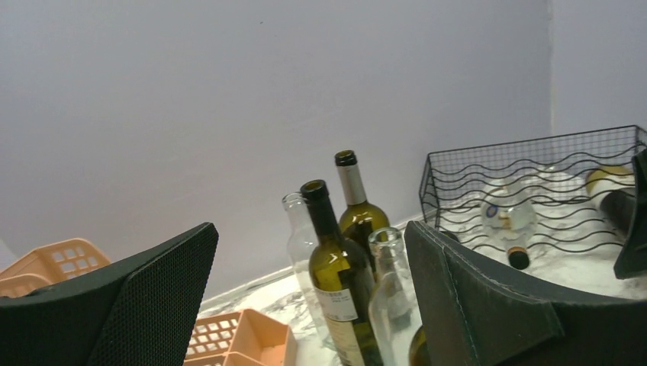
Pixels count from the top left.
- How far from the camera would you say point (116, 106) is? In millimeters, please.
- 560 mm
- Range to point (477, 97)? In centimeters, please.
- 74.8 cm
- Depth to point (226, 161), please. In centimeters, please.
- 64.1 cm
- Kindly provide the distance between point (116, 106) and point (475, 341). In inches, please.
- 25.4 in
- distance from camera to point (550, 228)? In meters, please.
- 0.622 m
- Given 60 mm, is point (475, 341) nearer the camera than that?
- no
